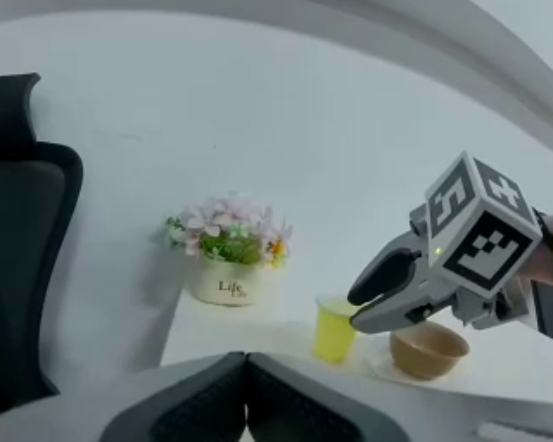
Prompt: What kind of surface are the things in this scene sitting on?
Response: They are on a white tabletop against a plain, pale wall.

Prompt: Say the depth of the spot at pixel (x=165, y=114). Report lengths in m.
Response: 0.479

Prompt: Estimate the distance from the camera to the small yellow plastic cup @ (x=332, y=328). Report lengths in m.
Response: 0.323

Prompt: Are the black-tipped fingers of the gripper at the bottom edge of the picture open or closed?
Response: They look closed

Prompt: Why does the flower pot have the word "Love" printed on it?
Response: It actually says "Life"

